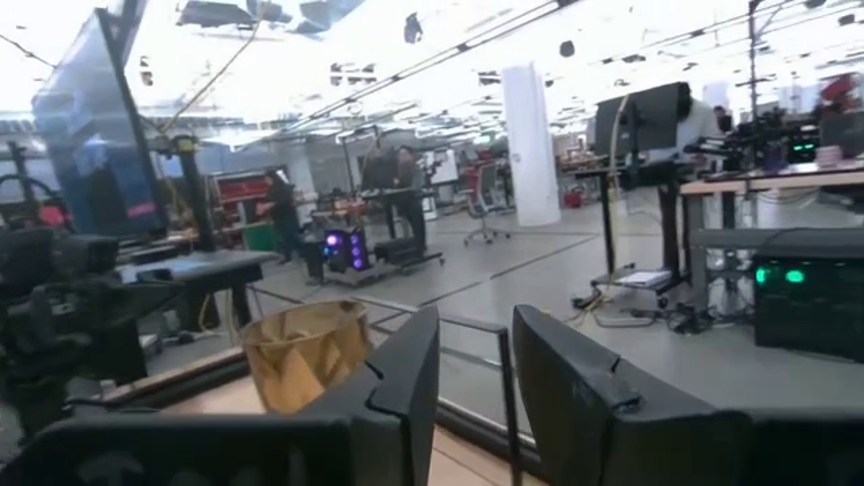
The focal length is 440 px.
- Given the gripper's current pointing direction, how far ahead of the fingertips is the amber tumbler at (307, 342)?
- Around 0.15 m
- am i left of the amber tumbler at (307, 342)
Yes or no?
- No
